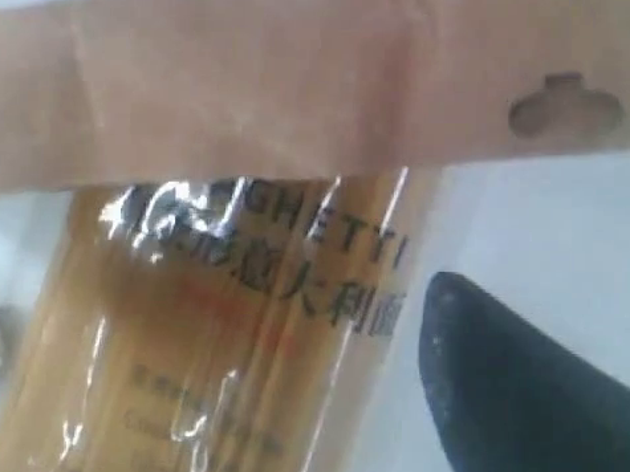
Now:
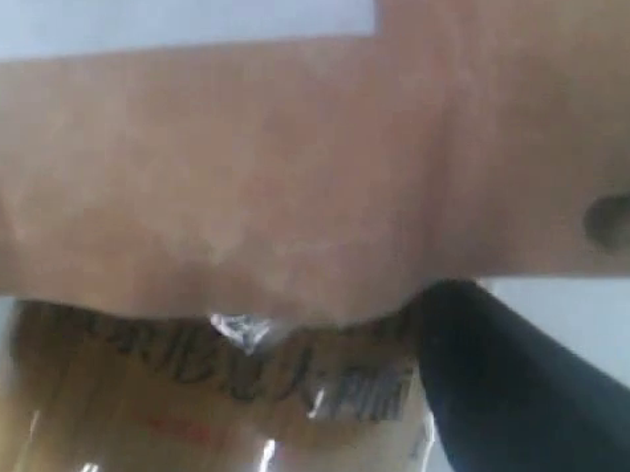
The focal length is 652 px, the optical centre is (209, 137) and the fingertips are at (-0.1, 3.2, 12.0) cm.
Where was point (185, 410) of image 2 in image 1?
[204, 282]
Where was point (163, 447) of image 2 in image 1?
[185, 310]
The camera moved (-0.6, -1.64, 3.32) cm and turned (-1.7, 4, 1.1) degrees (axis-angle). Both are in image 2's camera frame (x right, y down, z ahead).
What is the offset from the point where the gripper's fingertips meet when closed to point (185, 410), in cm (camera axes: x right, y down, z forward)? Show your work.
Match in image 1: (204, 282)
Lens distortion: small
Without the rotation = (204, 282) rotated by (1.7, -4, -1.1) degrees = (161, 263)
Shift in y = 263 - 410 = -147 px
Pixels from centre = 263 - 137 = 126 px
Depth = (focal length * move down - pixels from centre * move ahead) / shift = (652 * (-1.64) - 126 * 3.32) / (-147) = (-1069.28 - 418.32) / (-147) = -1487.6 / (-147) = 10.1 cm
Right of the camera = (x - centre x) * depth / focal length = (185 - 209) * 10.1 / 652 = -0.4 cm
Down from the camera = (y - centre y) * depth / focal length = (410 - 137) * 10.1 / 652 = 4.2 cm
From the fingertips = (right, down, depth) - fingertips = (-0.4, 4.2, 10.1) - (-0.1, 3.2, 12.0) = (-0.3, 1.0, -1.9) cm
Between the fingers? yes
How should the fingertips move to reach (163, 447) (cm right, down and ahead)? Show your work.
Match in image 1: (185, 310)
Lens distortion: small
Without the rotation = (185, 310) rotated by (1.7, -4, -1.1) degrees = (143, 291)
Shift in y = 291 - 447 = -156 px
Pixels from centre = 291 - 137 = 154 px
Depth = (focal length * move down - pixels from centre * move ahead) / shift = (652 * (-1.64) - 154 * 3.32) / (-156) = (-1069.28 - 511.28) / (-156) = -1580.56 / (-156) = 10.1 cm
Right of the camera = (x - centre x) * depth / focal length = (163 - 209) * 10.1 / 652 = -0.7 cm
Down from the camera = (y - centre y) * depth / focal length = (447 - 137) * 10.1 / 652 = 4.8 cm
From the fingertips = (right, down, depth) - fingertips = (-0.7, 4.8, 10.1) - (-0.1, 3.2, 12.0) = (-0.6, 1.6, -1.9) cm
Between the fingers? yes
